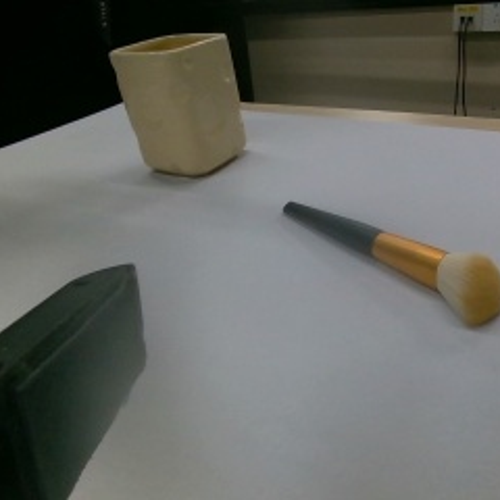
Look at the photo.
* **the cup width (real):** 0.094 m
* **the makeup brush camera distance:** 0.215 m
